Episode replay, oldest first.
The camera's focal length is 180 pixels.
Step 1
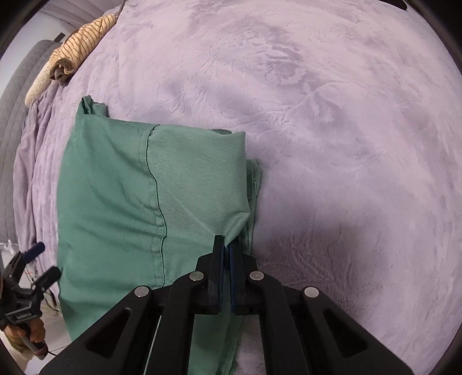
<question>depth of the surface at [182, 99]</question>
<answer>Approx. 15.9 centimetres</answer>
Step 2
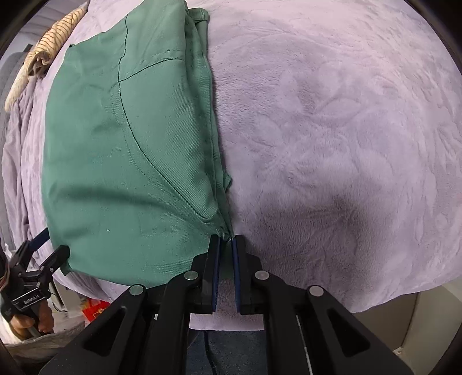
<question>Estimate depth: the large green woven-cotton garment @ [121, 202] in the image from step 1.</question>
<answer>Approx. 14.4 centimetres</answer>
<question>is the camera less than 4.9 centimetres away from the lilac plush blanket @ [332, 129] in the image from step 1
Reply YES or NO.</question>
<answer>NO</answer>
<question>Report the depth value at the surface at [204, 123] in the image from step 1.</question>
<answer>Approx. 14.4 centimetres</answer>
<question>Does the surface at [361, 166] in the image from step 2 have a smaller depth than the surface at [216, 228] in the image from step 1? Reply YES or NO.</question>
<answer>YES</answer>
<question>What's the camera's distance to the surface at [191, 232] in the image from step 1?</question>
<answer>Approx. 13.0 centimetres</answer>
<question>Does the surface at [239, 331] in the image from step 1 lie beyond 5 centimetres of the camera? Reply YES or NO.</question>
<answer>YES</answer>
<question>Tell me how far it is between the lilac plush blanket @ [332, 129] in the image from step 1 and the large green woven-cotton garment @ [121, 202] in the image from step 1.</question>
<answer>Approx. 18.5 centimetres</answer>
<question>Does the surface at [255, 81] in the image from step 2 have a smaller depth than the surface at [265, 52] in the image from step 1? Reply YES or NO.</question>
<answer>YES</answer>
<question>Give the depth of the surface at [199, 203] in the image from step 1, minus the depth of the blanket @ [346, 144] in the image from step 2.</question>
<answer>3.4 centimetres</answer>
